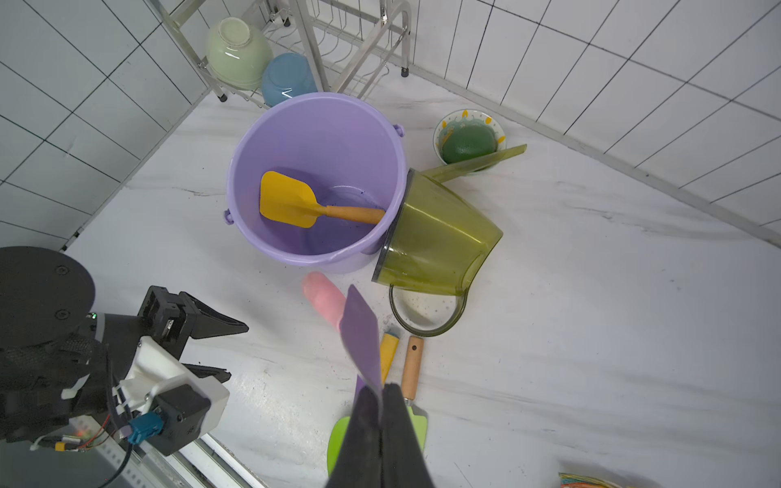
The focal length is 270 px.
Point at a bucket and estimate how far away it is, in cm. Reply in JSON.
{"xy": [323, 138], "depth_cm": 40.2}
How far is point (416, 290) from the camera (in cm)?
40.4
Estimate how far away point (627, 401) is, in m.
0.39
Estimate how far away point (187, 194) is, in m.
0.52
